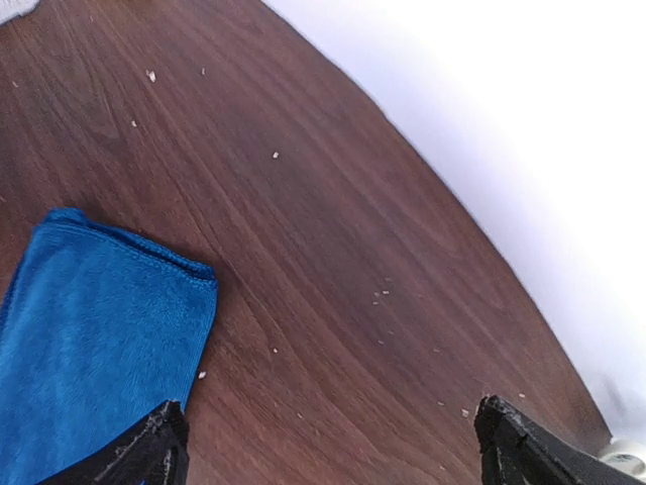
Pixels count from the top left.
Distance between pixel (563, 14) and pixel (146, 22) please
Report lengths in mm. -> 380 mm
Could you estimate how far pixel (603, 387) is from the camera? Report lengths in mm. -> 323 mm
Give the depth of pixel (563, 14) relative to the camera. Report lengths in mm. -> 172 mm
I need to know which of pixel (599, 200) and pixel (34, 294) is farther from the camera. -> pixel (599, 200)
